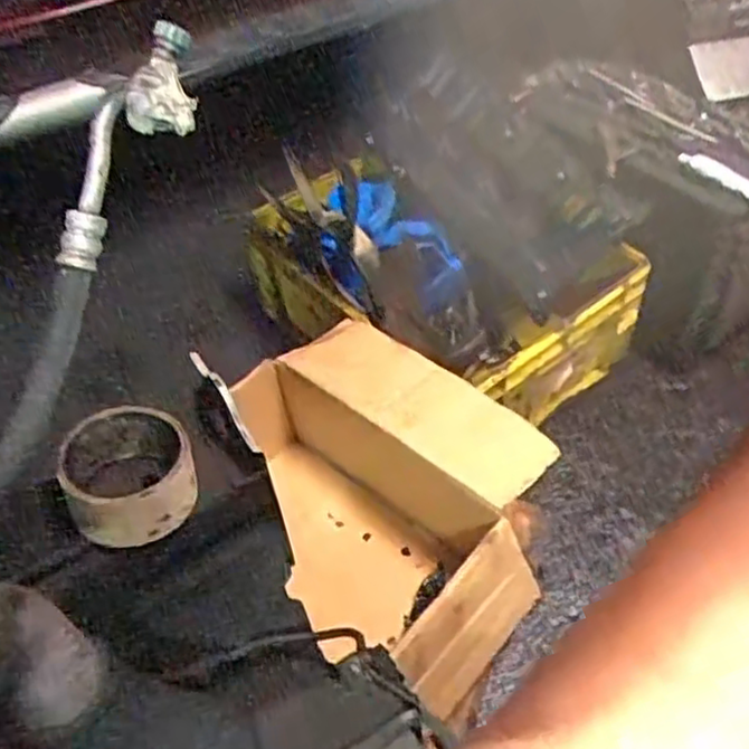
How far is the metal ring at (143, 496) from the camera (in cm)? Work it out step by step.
Edges: (127, 404), (127, 549)
Physical size ~ 10.1 cm
Apparent size = 549 - 404 = 145 px
Focal length ~ 780 px
Distance = focal length * physical size / apparent size = 780 * 10.1 / 145 = 54.3 cm
